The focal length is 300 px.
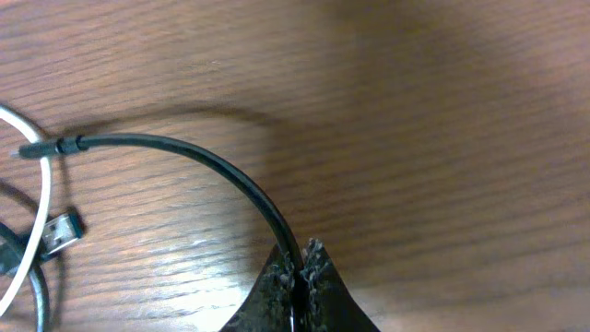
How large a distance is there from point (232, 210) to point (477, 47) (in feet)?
0.407

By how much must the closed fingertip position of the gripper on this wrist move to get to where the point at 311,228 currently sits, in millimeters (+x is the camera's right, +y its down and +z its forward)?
(8, -9, 29)

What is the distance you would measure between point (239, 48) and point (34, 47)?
9.2cm

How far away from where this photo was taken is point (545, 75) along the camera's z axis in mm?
124

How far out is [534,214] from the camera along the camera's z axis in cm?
12.1

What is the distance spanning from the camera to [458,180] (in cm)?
12.3

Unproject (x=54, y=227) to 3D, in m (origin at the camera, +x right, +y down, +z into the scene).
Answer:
(-0.102, 0.027, 0.127)

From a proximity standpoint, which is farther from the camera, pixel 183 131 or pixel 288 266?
pixel 183 131

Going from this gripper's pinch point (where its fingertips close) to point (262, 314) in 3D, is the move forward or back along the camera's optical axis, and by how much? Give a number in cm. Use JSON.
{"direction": "back", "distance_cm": 3.4}

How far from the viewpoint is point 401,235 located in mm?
122

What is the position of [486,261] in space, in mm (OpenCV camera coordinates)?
(79, 39, 121)

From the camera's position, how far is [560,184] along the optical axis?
0.398ft

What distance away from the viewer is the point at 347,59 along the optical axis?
0.127m

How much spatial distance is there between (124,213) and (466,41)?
0.534 ft

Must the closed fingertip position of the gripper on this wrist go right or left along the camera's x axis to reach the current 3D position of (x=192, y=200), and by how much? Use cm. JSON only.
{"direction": "left", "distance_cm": 4.2}

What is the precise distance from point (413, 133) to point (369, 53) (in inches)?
1.51

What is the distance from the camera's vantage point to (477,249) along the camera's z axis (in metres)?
0.121

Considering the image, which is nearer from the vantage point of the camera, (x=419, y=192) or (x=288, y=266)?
(x=288, y=266)

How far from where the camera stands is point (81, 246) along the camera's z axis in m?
0.127

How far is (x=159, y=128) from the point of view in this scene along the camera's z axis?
0.421 feet

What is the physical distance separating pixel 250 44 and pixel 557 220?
0.147 metres

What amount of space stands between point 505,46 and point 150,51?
0.152m

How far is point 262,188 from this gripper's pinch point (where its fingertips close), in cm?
4.1

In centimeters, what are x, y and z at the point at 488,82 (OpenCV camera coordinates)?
(8.2, -3.5, 12.4)
